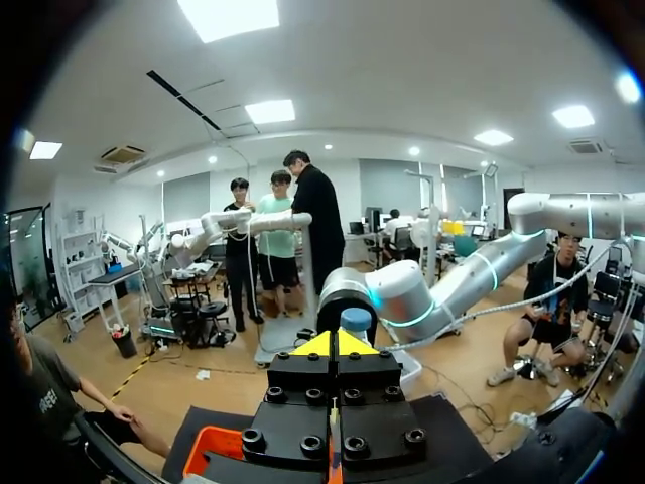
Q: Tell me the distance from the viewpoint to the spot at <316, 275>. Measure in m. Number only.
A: 1.74
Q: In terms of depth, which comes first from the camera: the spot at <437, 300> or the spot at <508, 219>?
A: spot at <437, 300>
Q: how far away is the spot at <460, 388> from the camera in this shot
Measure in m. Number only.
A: 1.12
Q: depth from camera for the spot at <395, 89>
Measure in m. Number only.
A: 1.83
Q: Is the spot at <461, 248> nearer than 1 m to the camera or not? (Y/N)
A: N
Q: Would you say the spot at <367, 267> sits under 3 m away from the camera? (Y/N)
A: N
